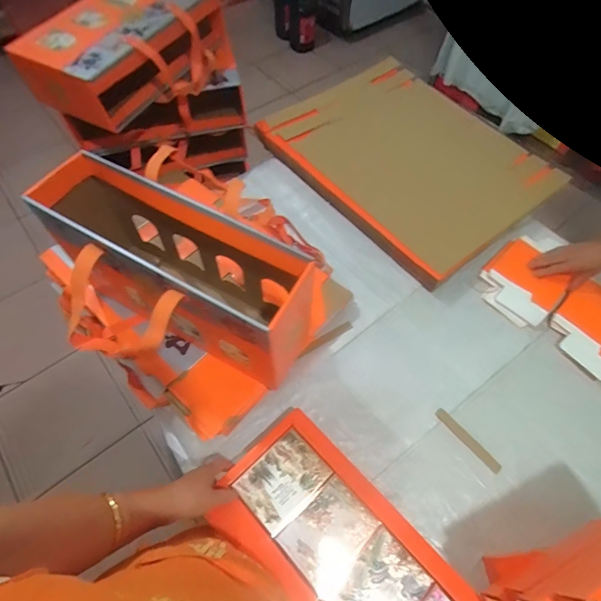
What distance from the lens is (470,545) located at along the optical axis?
60.3cm

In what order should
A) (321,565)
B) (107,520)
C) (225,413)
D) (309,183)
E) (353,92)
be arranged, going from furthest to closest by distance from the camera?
(353,92) → (309,183) → (225,413) → (321,565) → (107,520)

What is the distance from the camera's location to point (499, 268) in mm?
836

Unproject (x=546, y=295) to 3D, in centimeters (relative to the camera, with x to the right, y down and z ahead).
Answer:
(50.8, -1.1, 80.0)

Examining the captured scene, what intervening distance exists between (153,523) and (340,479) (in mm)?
274

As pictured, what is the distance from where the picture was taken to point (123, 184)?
0.70 meters

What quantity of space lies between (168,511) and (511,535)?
0.53 meters

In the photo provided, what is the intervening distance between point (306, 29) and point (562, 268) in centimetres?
214.0

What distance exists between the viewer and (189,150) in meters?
1.09

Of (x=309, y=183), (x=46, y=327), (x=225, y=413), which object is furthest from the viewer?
(x=46, y=327)

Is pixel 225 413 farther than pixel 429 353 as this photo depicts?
No

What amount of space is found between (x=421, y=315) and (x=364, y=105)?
0.63 metres

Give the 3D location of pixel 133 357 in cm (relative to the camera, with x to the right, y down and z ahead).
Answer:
(-30.6, 10.5, 70.9)

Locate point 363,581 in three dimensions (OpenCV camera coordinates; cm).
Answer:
(8.7, 38.8, 53.5)

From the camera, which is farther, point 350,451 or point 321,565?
point 350,451

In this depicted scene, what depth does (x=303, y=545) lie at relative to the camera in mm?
560

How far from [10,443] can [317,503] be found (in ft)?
4.67

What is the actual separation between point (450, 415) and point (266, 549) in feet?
1.24

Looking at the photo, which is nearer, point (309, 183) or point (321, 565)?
point (321, 565)

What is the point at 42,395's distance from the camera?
1.47 meters

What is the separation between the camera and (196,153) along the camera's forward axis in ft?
3.65

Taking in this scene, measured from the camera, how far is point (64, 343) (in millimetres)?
1904

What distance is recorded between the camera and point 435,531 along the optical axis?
607 mm
